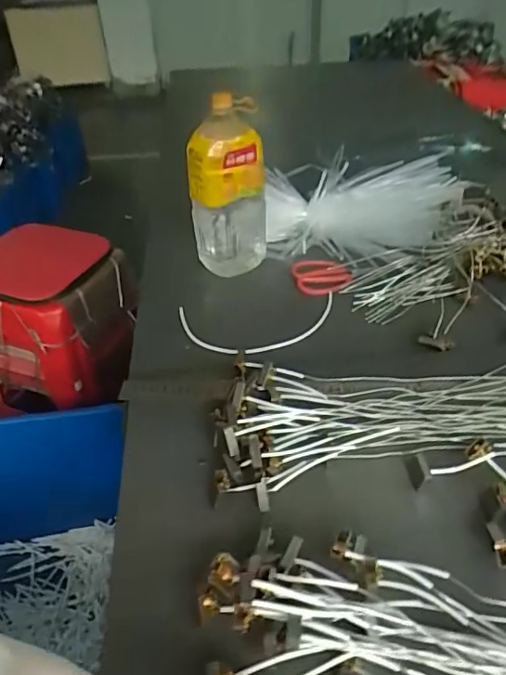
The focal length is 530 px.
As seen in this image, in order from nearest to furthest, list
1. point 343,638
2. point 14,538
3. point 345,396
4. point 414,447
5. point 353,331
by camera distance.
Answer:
point 343,638 → point 414,447 → point 345,396 → point 353,331 → point 14,538

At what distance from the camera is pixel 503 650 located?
42.9 centimetres

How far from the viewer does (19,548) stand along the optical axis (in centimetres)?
102.4

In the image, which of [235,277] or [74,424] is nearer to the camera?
[74,424]

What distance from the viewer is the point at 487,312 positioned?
85.1cm

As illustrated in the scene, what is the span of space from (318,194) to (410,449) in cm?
63.1

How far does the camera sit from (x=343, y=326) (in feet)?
2.793

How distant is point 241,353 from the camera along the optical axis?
0.758m

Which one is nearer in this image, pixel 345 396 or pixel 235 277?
pixel 345 396

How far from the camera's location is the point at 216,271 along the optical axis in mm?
1000

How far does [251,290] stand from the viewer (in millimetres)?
1010

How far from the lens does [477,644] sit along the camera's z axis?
43.2 centimetres

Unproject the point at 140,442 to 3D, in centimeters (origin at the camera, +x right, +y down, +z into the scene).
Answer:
(-13.9, 12.9, 65.9)

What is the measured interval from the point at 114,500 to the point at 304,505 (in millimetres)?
548

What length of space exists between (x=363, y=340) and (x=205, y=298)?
37.7cm

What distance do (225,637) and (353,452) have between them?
23.3 cm

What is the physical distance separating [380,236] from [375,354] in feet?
1.122

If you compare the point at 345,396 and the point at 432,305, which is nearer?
the point at 345,396

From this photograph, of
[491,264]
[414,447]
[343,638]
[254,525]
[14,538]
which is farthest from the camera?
[14,538]

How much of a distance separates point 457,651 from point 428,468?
202 mm

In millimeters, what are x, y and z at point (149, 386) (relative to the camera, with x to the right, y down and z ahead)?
(-145, 69, 744)

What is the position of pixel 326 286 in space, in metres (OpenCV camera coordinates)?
(0.130, -0.091, 0.944)

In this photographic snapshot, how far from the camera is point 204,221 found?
89.3 cm
